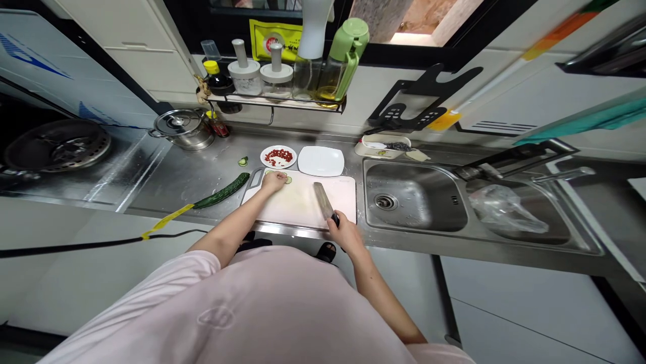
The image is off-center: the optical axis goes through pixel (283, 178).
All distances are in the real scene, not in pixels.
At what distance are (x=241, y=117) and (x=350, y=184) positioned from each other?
1.799 ft

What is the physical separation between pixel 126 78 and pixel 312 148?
66.4 cm

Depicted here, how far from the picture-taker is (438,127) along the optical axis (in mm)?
524

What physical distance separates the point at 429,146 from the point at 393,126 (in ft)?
1.03

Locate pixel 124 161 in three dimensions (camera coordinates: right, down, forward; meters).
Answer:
(-0.658, -0.094, 0.661)

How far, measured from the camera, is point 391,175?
83.1 centimetres

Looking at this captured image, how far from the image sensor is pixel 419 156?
0.67 metres

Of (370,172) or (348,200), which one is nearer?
(348,200)

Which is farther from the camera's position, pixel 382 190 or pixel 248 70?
pixel 382 190

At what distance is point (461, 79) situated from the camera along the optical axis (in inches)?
15.06

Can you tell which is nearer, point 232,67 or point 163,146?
point 232,67

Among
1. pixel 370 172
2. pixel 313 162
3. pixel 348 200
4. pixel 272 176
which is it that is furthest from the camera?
pixel 370 172

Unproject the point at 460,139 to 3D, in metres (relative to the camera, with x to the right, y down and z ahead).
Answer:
(0.681, -0.199, 0.620)

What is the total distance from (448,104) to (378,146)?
222 mm

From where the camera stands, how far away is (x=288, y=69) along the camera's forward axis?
1.218 feet

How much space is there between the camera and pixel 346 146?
693mm

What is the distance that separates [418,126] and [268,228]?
666mm

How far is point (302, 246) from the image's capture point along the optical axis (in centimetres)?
123.2

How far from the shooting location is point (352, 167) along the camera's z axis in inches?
25.55

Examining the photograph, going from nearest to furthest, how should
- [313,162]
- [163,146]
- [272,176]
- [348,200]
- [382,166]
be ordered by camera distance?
1. [272,176]
2. [348,200]
3. [313,162]
4. [163,146]
5. [382,166]

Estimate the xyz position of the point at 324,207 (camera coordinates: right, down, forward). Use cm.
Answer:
(12.7, 11.9, 49.8)

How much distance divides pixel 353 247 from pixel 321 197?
0.20m

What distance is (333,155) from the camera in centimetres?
62.9
